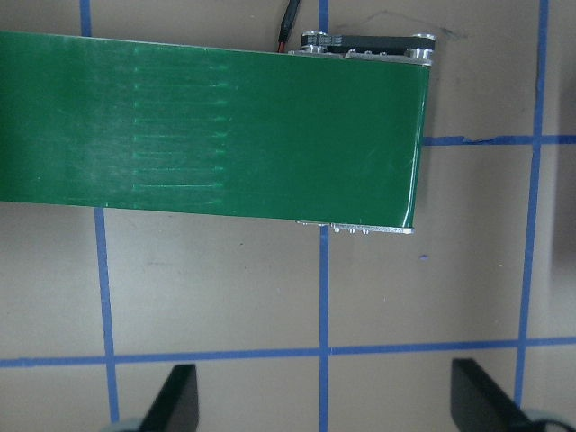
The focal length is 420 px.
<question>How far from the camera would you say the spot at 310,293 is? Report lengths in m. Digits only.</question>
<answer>0.477</answer>
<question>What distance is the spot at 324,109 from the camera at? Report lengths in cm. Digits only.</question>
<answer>37.9</answer>
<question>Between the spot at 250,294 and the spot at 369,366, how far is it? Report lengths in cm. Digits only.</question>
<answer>16.7</answer>
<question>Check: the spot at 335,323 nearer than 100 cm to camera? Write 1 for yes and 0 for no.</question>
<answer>1</answer>
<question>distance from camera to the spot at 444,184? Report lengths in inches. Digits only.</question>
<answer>18.4</answer>
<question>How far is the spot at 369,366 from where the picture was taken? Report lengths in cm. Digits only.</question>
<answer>49.4</answer>
